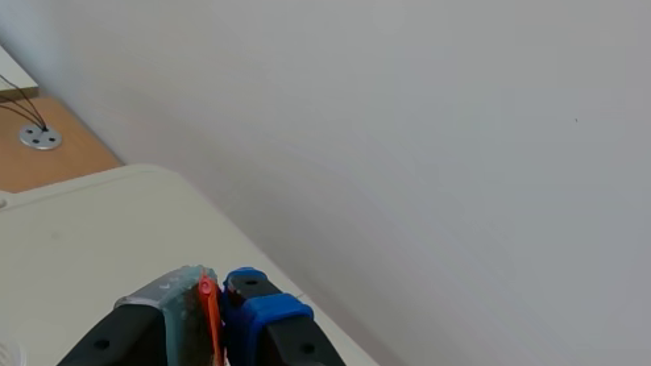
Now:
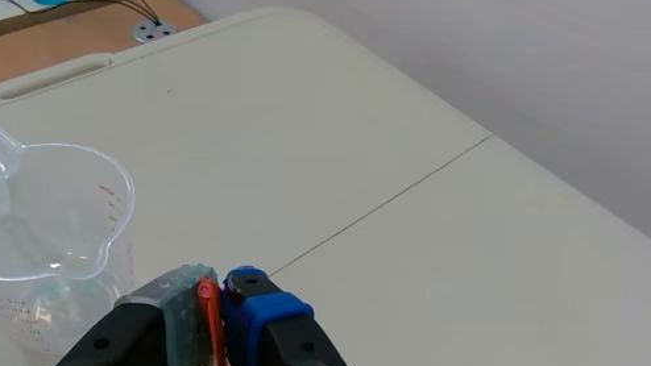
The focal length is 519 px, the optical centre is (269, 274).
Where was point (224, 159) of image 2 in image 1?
[96, 303]
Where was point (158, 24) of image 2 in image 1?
[45, 130]
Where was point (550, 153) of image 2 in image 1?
[354, 299]
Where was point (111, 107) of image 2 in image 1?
[2, 247]
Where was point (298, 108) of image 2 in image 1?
[160, 261]
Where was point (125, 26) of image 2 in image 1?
[13, 130]
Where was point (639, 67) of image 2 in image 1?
[408, 254]
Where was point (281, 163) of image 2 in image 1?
hidden
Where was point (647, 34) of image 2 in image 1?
[411, 234]
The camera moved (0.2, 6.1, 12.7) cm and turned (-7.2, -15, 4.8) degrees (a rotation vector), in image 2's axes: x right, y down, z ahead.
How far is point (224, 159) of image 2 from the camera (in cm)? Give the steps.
Match in image 1: (96, 303)
Lens distortion: small
With the camera's turn undone = (96, 303) rotated by (7.2, 15, -4.8) degrees = (238, 246)
Disparity in y = 246 - 159 = 87 px
Pixels from centre = 246 - 274 = -28 px
Depth = (focal length * move down - pixels from centre * move ahead) / disparity = (519 * 6.1 - (-28) * 12.7) / 87 = (3165.9 - (-355.6)) / 87 = 3521.5 / 87 = 40.5 cm
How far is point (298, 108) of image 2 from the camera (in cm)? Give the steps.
Match in image 1: (160, 261)
Lens distortion: small
With the camera's turn undone = (160, 261) rotated by (7.2, 15, -4.8) degrees = (294, 199)
Disparity in y = 199 - 108 = 91 px
Pixels from centre = 199 - 274 = -75 px
Depth = (focal length * move down - pixels from centre * move ahead) / disparity = (519 * 6.1 - (-75) * 12.7) / 91 = (3165.9 - (-952.5)) / 91 = 4118.4 / 91 = 45.3 cm
